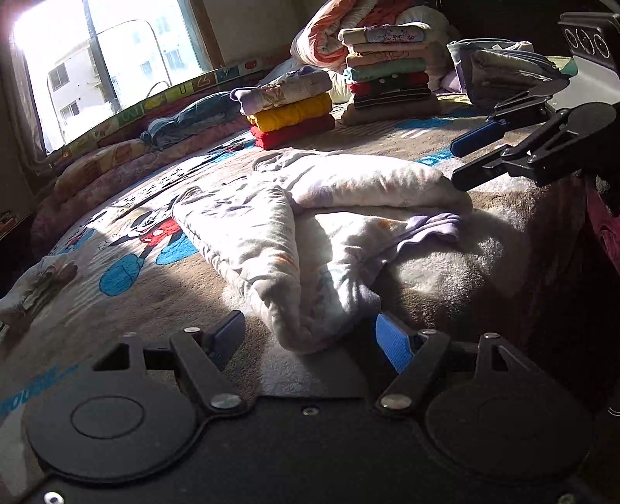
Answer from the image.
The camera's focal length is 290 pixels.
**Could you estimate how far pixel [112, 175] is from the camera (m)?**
1.103 m

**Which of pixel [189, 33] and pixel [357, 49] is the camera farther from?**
Pixel [189, 33]

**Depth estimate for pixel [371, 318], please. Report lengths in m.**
0.174 m

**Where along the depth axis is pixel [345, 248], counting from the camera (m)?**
0.208 m

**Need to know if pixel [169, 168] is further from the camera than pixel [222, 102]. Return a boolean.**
False

